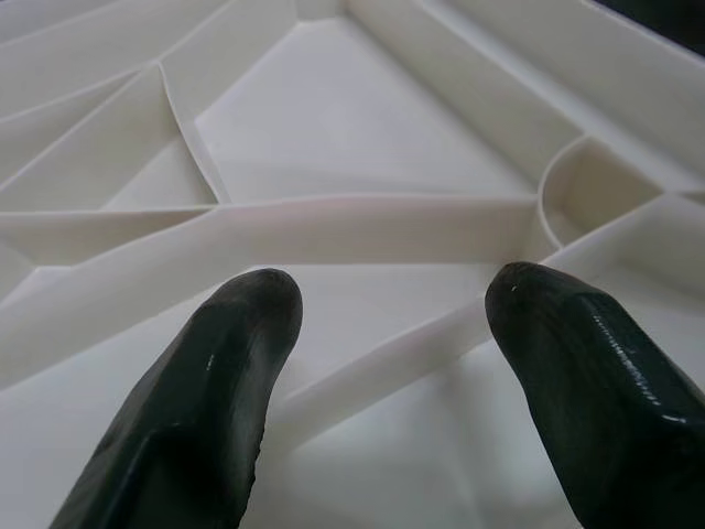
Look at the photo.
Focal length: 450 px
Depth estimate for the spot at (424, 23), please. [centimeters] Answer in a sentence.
Its depth is about 17.8 cm.
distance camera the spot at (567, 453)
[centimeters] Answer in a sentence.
I'd estimate 6.9 cm.
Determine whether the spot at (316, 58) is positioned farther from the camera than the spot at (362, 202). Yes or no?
Yes
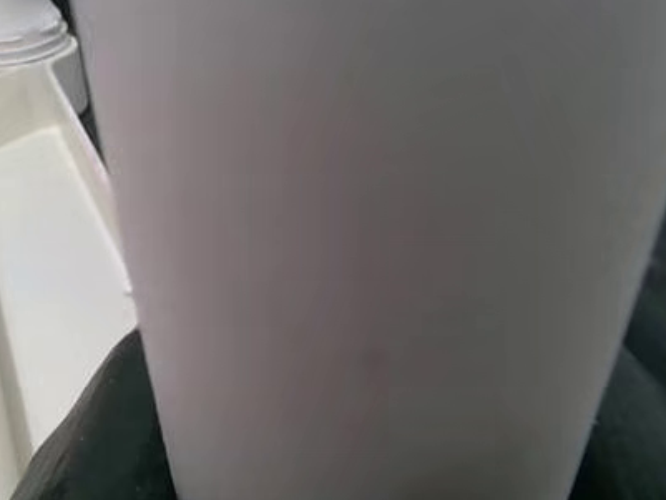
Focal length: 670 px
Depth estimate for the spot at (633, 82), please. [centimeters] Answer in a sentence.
Its depth is about 4.8 cm.
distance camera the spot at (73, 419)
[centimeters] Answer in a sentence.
I'd estimate 6.5 cm.
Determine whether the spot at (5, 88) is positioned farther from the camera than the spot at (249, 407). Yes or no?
Yes
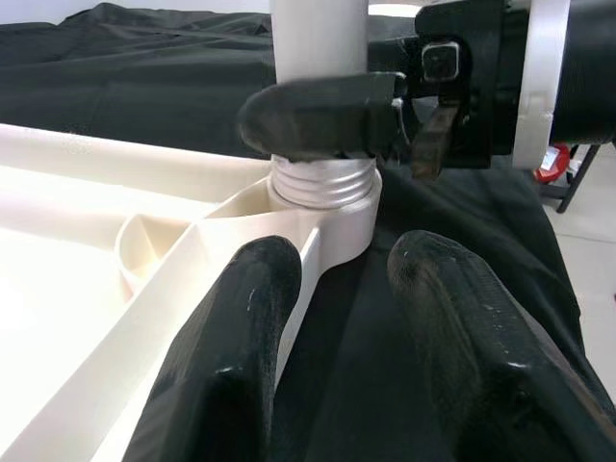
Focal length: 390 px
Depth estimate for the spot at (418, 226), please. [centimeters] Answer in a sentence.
Its depth is about 21.2 cm.
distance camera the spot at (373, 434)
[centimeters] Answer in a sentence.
I'd estimate 13.4 cm.
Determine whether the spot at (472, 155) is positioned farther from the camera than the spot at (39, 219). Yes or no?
No
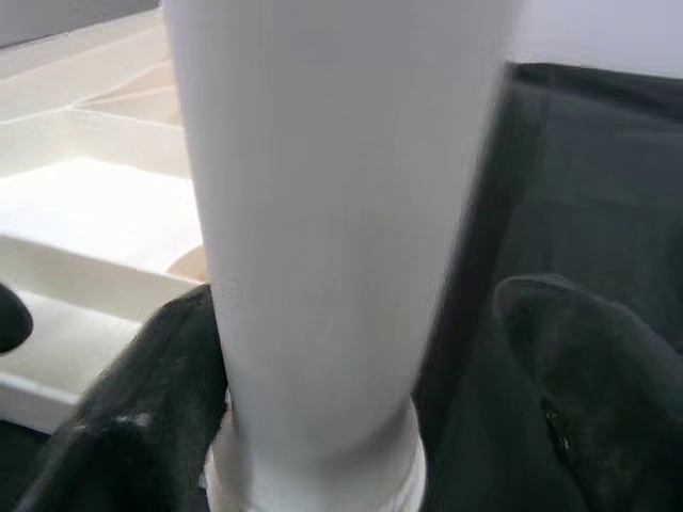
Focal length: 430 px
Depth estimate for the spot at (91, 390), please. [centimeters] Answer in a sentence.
Its depth is about 6.1 cm.
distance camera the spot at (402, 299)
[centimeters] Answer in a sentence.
I'd estimate 6.0 cm.
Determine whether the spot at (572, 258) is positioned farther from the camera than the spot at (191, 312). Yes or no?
Yes
